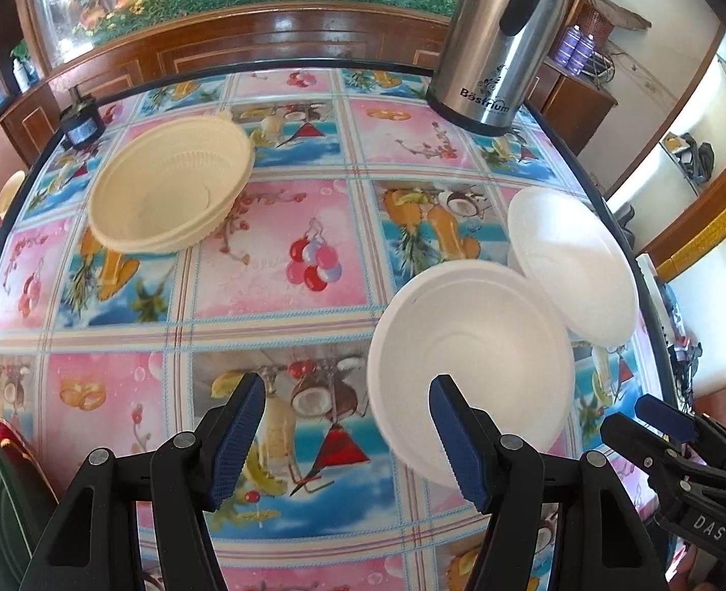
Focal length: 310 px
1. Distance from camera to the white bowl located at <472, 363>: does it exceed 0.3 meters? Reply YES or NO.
NO
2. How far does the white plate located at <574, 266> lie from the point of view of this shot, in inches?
10.4 inches
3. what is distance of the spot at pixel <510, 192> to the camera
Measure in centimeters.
29.7 centimeters
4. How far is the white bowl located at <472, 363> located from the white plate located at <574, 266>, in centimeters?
17.4 centimeters
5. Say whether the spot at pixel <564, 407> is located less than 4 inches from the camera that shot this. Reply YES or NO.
NO
